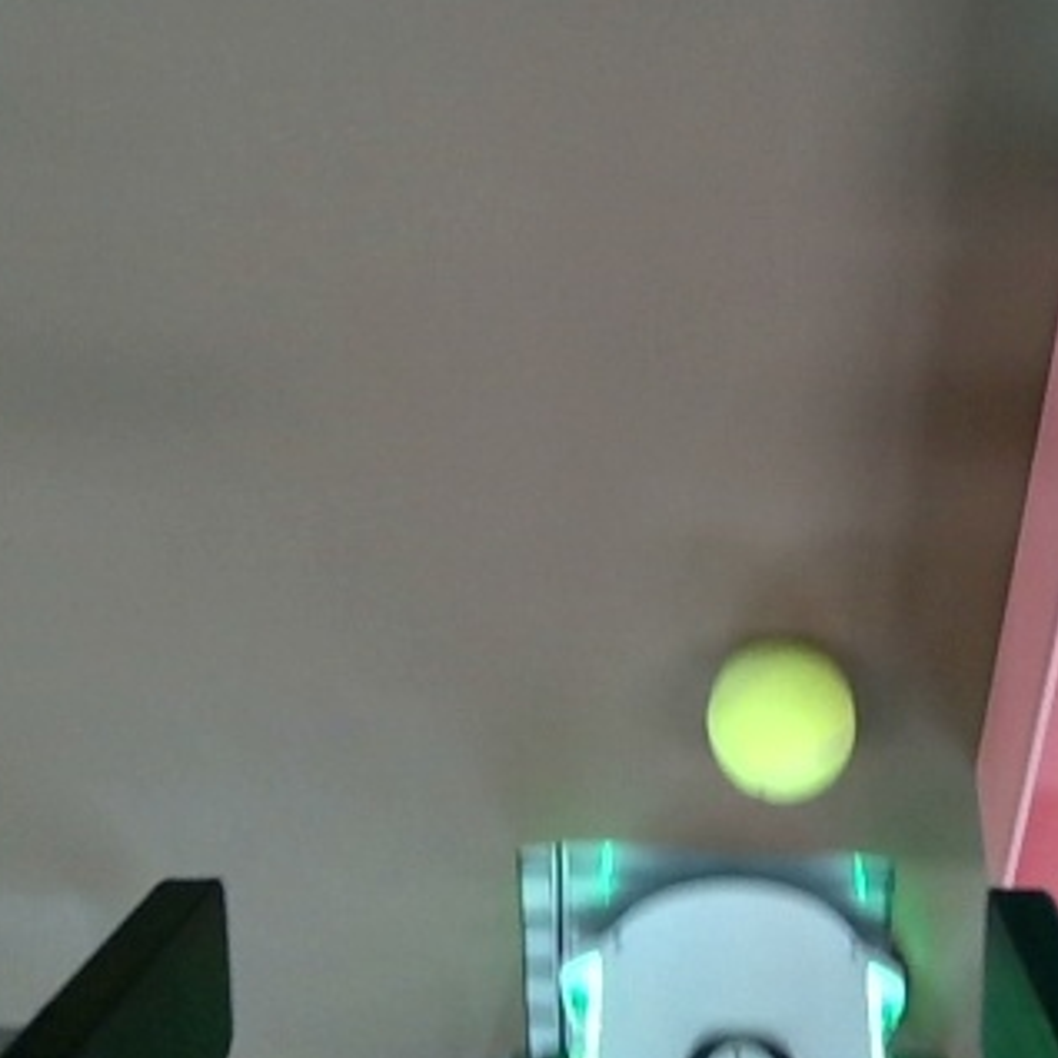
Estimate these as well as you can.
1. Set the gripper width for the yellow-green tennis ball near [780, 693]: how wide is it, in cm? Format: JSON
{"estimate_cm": 7}
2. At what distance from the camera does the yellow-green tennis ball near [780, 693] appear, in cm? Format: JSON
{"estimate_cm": 58}
